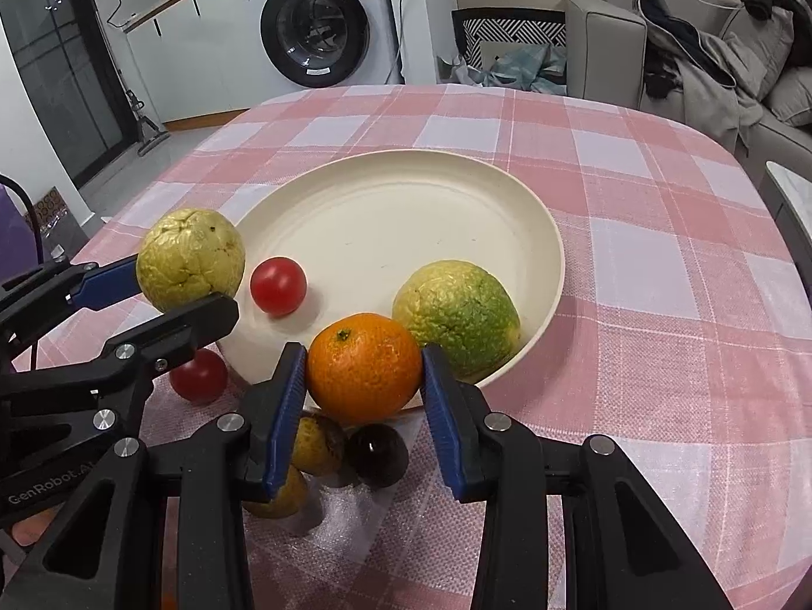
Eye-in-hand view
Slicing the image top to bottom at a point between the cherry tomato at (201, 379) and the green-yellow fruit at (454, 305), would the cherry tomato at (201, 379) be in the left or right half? left
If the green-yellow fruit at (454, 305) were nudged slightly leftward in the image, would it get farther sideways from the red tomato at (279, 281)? no
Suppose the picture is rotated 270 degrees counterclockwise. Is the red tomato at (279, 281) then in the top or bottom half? top
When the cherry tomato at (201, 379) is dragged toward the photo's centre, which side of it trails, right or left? left
